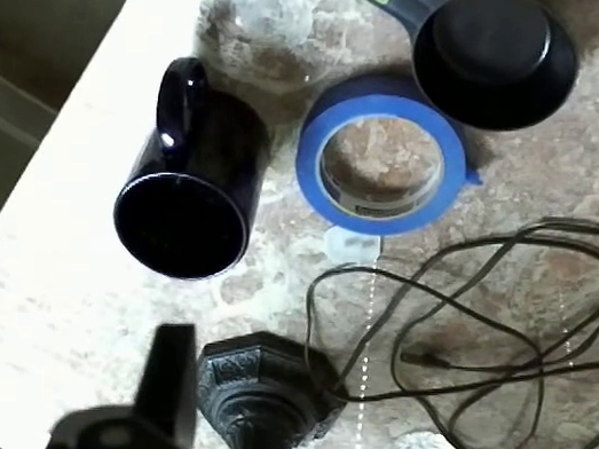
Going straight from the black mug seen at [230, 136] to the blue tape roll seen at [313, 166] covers 5.9 centimetres.
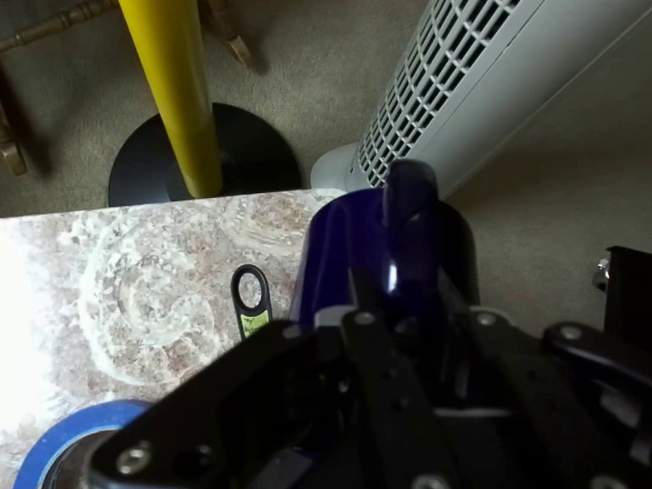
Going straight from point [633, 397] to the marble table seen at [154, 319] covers 29.2 centimetres.
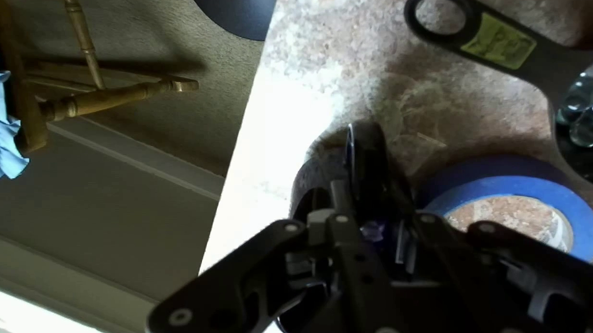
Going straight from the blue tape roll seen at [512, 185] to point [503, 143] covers 2.9 centimetres.
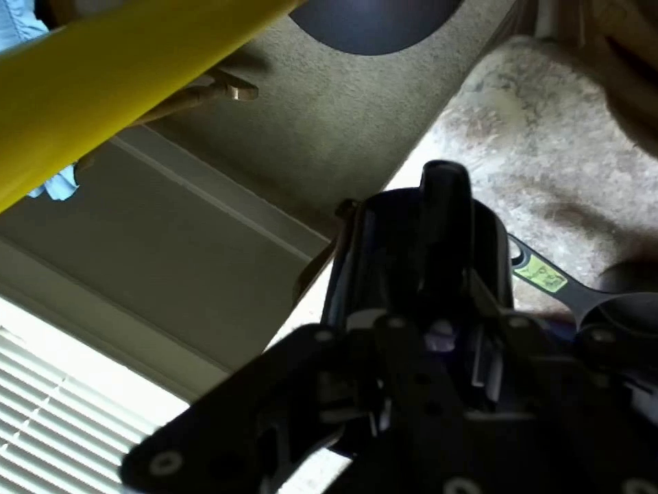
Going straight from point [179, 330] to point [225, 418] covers 83.8 centimetres.
